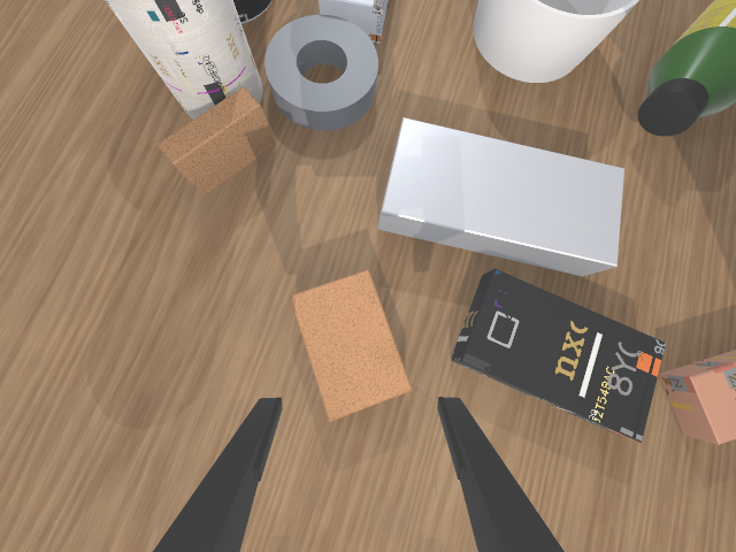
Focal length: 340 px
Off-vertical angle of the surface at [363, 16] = 0 deg
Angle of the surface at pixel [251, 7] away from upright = 0 deg
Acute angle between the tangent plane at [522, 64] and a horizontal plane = 84 deg
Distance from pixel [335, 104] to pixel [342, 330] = 13.7 centimeters
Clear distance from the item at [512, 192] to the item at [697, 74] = 5.2 centimeters
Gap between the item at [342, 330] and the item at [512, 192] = 3.1 centimeters
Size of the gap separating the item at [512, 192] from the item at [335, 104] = 3.1 centimeters
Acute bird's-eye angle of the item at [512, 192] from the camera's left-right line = 13 deg
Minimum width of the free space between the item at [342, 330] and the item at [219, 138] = 8.8 centimeters
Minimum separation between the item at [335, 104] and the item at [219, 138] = 1.8 centimeters
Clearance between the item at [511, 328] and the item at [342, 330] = 2.9 centimeters
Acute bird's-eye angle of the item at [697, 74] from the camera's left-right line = 46 deg
